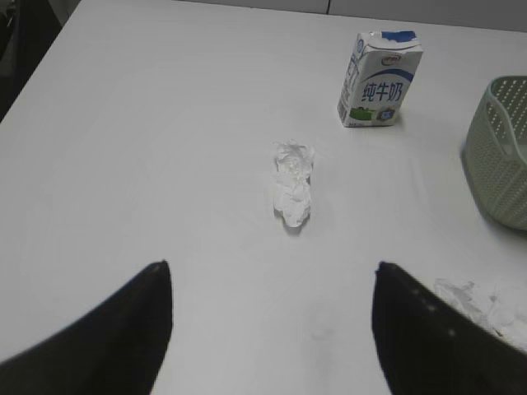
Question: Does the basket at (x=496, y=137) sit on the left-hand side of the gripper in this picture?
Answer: nope

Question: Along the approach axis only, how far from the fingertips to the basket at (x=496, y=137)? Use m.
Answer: 0.277

